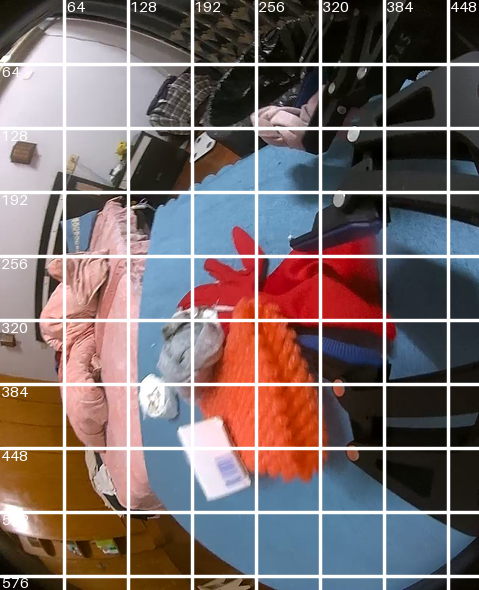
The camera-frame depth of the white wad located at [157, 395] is 24.0 cm.
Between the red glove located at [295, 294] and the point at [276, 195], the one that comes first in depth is the red glove located at [295, 294].
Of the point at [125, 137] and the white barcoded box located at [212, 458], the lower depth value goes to the white barcoded box located at [212, 458].
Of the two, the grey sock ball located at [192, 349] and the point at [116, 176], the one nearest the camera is the grey sock ball located at [192, 349].
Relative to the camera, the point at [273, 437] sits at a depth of 9.6 cm.
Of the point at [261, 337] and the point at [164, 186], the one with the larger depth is the point at [164, 186].
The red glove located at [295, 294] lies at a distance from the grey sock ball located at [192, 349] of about 7.4 cm.
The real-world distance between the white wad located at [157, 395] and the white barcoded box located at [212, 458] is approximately 15.1 cm.
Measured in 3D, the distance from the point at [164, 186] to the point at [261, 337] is 184.9 cm.
